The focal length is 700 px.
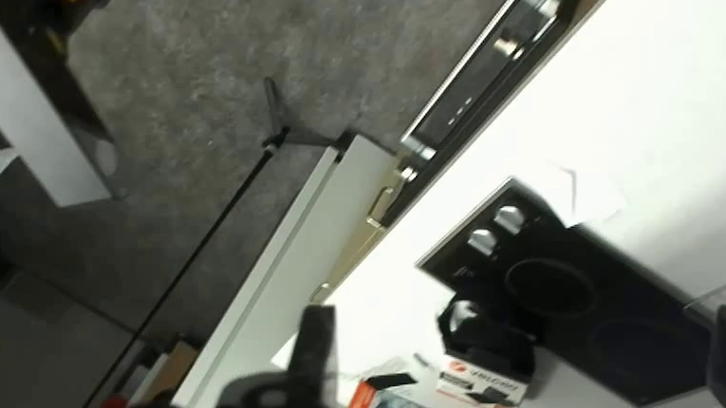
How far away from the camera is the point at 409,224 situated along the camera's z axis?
1.191 metres

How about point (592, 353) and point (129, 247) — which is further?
point (129, 247)

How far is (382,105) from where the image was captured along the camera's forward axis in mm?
2425

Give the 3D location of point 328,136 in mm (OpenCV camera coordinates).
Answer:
(-128, -255, 2655)

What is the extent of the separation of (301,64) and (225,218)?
1172 millimetres

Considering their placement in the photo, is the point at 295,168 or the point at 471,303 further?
the point at 295,168

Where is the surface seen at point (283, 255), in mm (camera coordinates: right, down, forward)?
(-256, 168, 2238)

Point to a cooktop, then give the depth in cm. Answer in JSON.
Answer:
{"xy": [580, 298], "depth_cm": 114.8}

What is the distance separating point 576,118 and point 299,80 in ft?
5.635

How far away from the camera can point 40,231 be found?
433.9 centimetres

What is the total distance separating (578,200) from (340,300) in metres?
0.646

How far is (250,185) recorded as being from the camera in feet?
9.926

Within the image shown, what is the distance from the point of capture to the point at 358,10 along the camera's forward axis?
2170 mm

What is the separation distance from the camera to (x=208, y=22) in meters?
2.460

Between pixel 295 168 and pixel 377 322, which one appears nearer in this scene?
pixel 377 322

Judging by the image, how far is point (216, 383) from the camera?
196.1cm

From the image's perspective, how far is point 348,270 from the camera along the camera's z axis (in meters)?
1.430

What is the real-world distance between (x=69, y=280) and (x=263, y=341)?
125.53 inches
